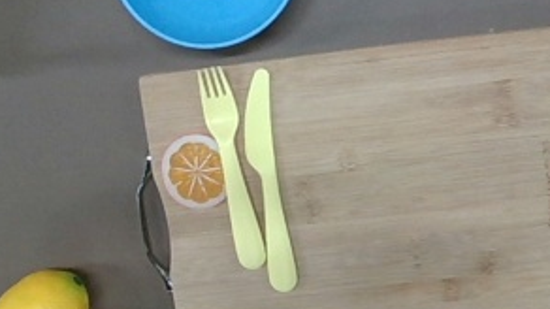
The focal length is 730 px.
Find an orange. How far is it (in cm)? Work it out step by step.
Location: (194, 181)
Endpoints: (187, 137), (197, 208)
Size in the image = √((197 − 187)² + (208 − 137)²) = 72 px
Physical size ≈ 5.5 cm
Depth = focal length × physical size / size in the image = 730 × 5.5 / 72 = 55.8 cm
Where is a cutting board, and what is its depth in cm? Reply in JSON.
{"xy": [432, 155], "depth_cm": 55.1}
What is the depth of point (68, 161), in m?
0.574
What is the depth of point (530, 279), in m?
0.564
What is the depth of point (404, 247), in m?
0.563
